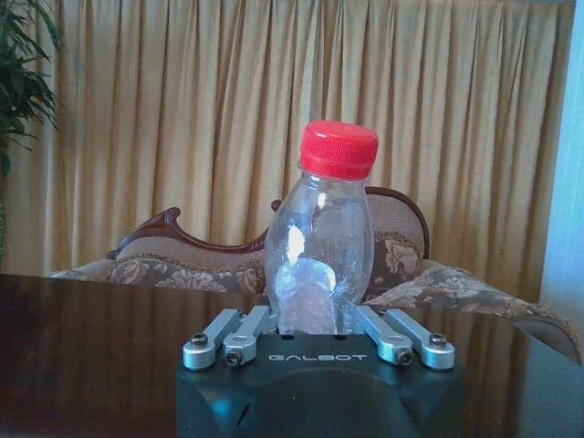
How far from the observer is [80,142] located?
93.88 inches

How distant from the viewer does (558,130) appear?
2322mm

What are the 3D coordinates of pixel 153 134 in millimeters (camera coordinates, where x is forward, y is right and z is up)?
(2378, -894, 579)

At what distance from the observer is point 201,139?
2365mm

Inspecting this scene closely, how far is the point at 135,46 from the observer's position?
2330mm

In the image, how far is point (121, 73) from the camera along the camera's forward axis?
2.346 m

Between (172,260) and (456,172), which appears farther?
(456,172)

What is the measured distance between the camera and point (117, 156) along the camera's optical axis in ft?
7.849

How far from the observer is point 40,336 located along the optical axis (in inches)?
18.71

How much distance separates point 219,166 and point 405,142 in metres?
1.251

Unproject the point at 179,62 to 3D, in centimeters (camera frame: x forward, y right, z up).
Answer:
(234.5, -71.5, 104.9)

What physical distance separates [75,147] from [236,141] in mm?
1091

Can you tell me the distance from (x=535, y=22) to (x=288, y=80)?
1647 mm

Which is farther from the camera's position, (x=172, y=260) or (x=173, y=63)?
(x=173, y=63)

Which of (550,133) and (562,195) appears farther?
(550,133)

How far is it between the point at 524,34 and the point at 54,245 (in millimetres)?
3431

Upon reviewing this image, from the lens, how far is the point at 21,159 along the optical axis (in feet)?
7.818

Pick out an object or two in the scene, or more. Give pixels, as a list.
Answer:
- clear bottle (319,239)
